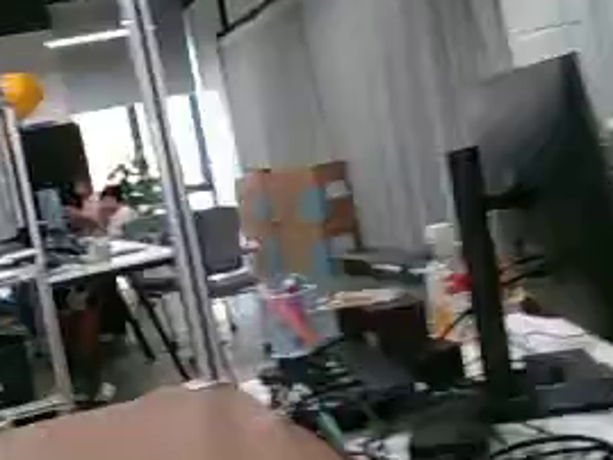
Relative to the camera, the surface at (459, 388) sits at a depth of 1.21m.
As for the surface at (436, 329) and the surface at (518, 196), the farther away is the surface at (436, 329).
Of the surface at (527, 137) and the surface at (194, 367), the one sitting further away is the surface at (194, 367).
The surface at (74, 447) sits 1.22m from the camera.
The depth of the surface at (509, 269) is 1.26m.
